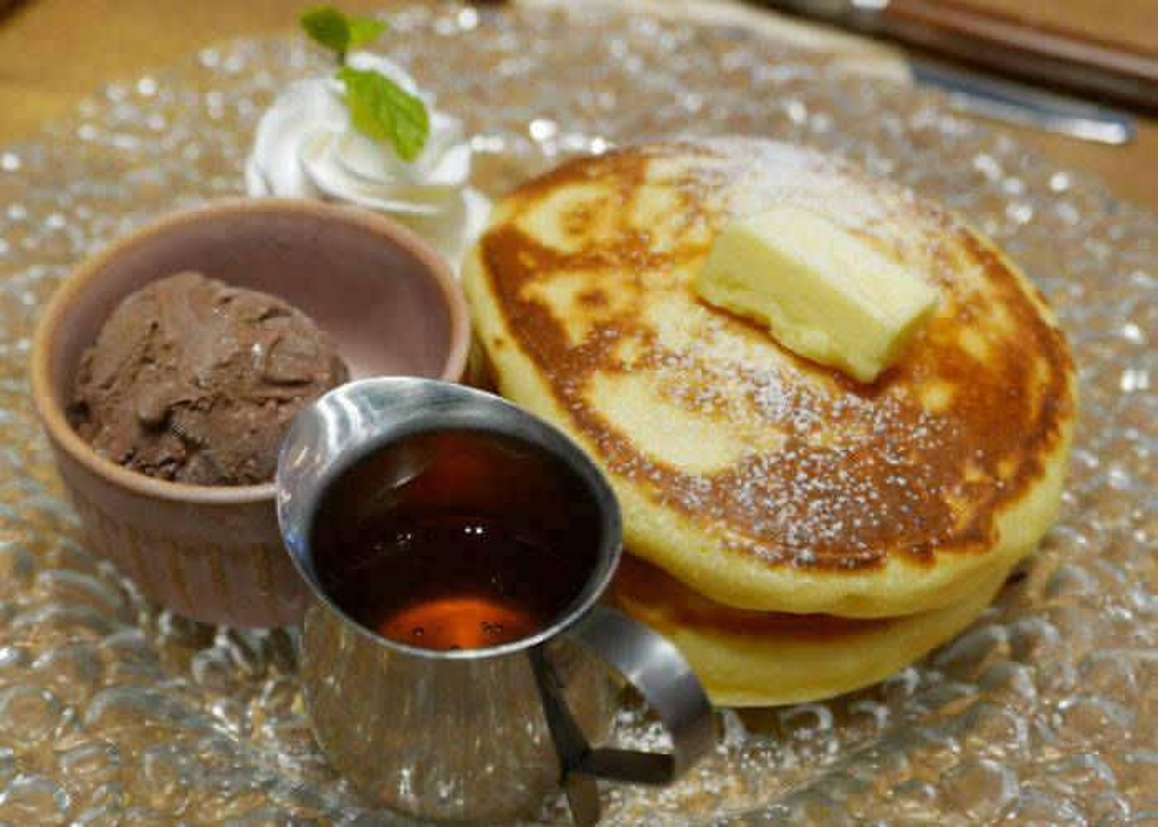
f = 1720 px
[request] The ice cream scoop — how wide is it in reality? I need it in cm.
[reply] 4.8
[request] how long is the pancake at x=766, y=411 actually, not in the image
I need it in cm.
[reply] 11.5
[request] Give me the width of the ceramic ramekin, please. I need it in cm.
[reply] 8.3
[request] The silver creamer pitcher width? I need it in cm.
[reply] 5.8
[request] Which one is farther, camera-wise: the butter pat or the silver creamer pitcher?
[reply] butter pat
[request] What would a ruler say the butter pat is, lengthwise? I need it in cm.
[reply] 4.0
